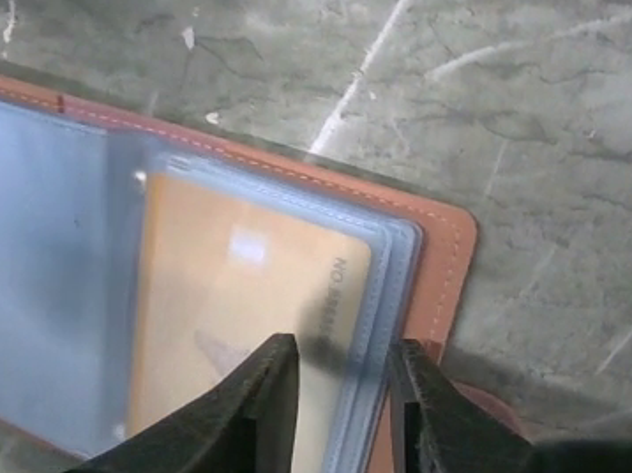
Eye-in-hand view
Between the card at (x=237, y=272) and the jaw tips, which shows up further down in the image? The jaw tips.
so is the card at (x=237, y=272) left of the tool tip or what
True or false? True
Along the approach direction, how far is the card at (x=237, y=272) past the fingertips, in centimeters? About 1.5 cm.
